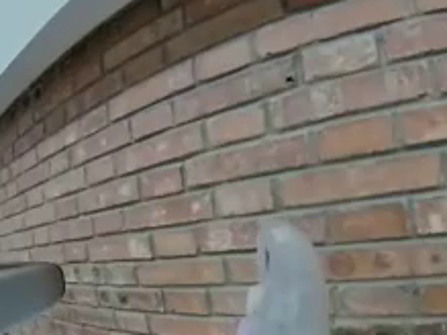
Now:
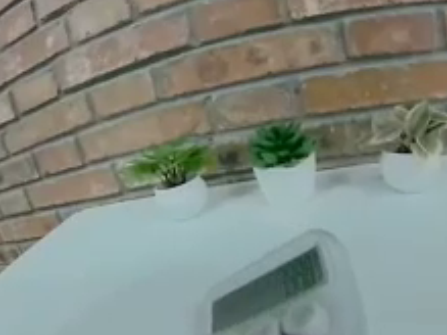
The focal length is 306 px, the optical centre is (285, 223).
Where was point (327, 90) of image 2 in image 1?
[442, 295]
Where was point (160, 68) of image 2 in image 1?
hidden
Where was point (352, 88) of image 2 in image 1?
out of view
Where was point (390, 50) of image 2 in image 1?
out of view
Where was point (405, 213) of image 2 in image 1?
out of view
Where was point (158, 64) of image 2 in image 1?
hidden
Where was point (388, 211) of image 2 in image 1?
out of view
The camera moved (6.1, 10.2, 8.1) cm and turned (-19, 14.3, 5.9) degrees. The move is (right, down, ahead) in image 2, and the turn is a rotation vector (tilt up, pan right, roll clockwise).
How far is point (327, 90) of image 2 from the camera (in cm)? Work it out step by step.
Same point in image 1: (442, 295)
Lens distortion: too large to triangulate
Depth: about 35.0 cm
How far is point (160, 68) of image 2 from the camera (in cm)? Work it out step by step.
Same point in image 1: hidden, so can't triangulate
Depth: about 35.6 cm
